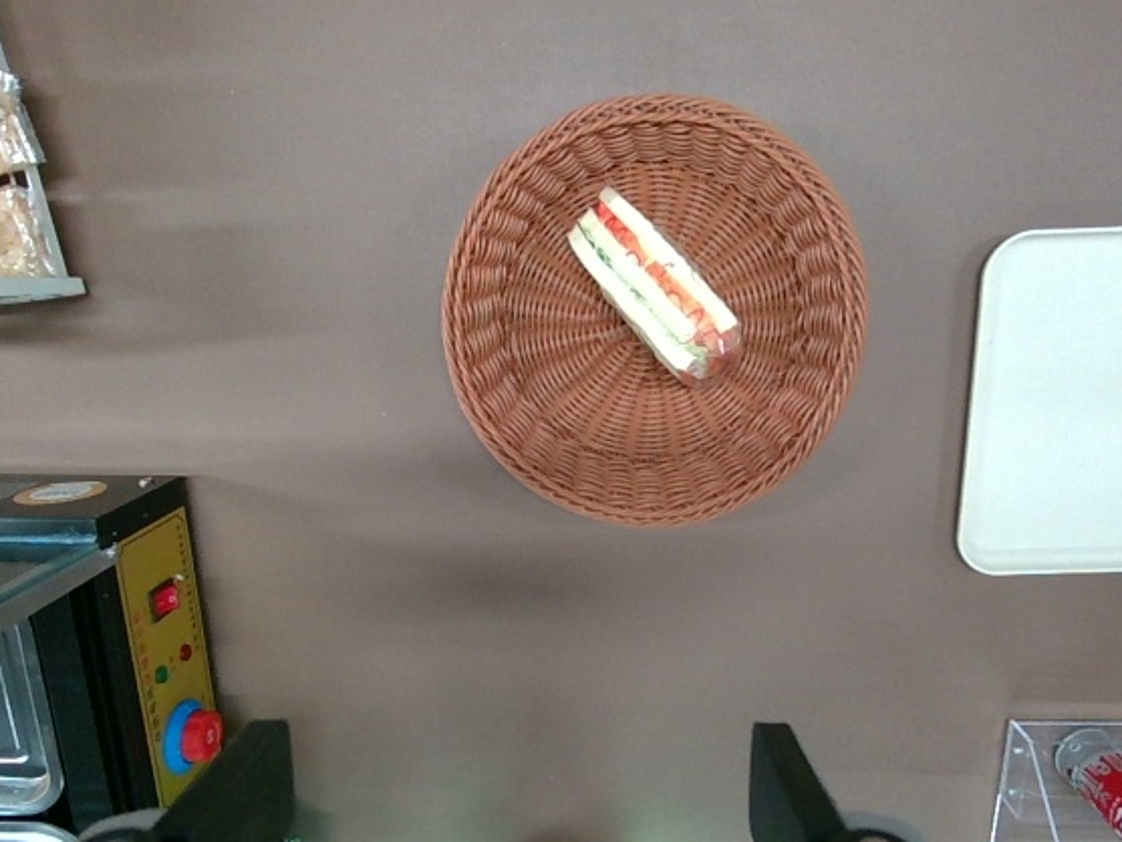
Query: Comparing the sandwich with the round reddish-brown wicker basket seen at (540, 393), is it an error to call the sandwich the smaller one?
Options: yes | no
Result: no
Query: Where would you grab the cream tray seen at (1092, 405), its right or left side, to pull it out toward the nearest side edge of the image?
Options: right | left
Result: right
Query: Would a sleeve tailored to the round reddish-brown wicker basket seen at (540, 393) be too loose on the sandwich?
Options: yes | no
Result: yes
